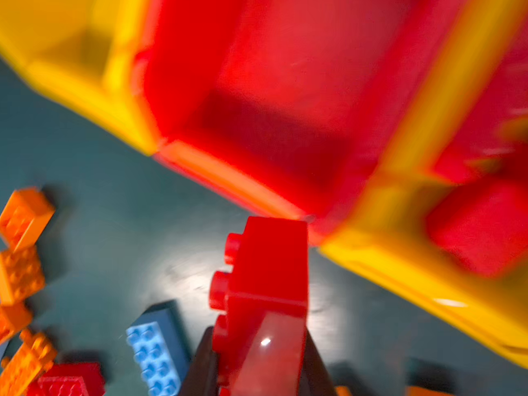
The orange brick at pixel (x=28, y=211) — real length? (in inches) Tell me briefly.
The span of the orange brick at pixel (x=28, y=211) along its longest direction is 2.3 in.
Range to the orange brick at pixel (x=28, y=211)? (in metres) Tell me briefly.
Measured from the camera, the orange brick at pixel (x=28, y=211) is 0.249 m away.
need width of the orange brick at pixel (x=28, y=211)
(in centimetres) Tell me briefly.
To fit around the orange brick at pixel (x=28, y=211), the fingers should spread 4.0 cm.
